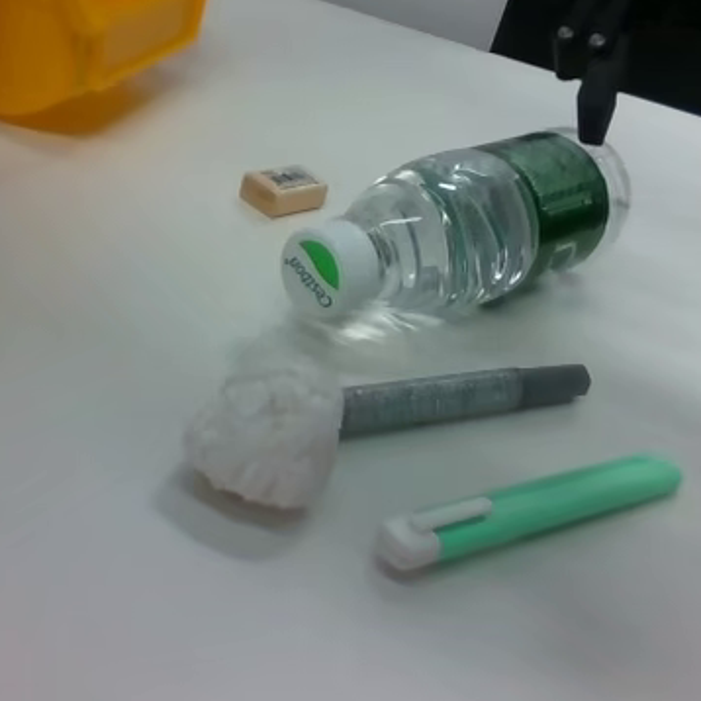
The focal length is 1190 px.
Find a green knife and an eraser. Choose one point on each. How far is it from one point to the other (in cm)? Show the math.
Green knife: at (525, 514), depth ≈ 34.1 cm
Eraser: at (280, 190), depth ≈ 49.6 cm
Difference across the image ≈ 12.6 cm
Depth difference = 49.6 - 34.1 = 15.5 cm
Total distance = √(difference across the image² + depth difference²) = √(12.6² + 15.5²) = 20.0 cm
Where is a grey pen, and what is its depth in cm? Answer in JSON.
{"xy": [461, 400], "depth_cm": 39.1}
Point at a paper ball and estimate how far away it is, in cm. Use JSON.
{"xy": [265, 431], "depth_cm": 32.0}
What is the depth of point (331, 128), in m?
0.611
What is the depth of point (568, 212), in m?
0.459
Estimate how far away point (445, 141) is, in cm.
62.9
